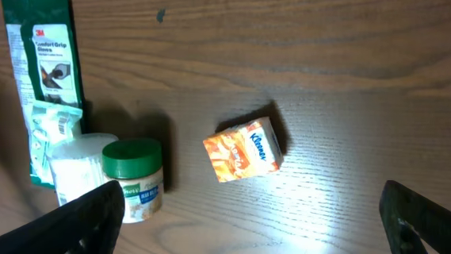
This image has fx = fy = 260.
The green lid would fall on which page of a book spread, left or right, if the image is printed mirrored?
right
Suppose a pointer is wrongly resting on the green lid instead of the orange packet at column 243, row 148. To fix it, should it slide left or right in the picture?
right
